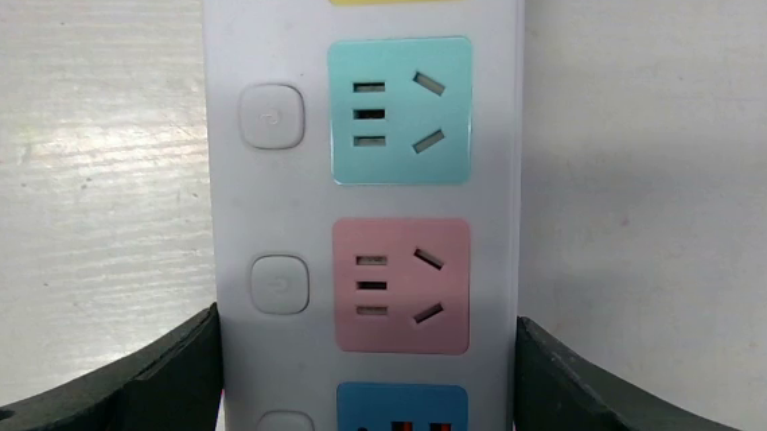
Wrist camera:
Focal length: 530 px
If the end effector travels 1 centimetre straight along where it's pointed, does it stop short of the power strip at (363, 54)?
yes
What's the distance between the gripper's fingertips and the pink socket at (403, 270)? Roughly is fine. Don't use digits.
three centimetres
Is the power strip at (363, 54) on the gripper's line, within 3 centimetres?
no
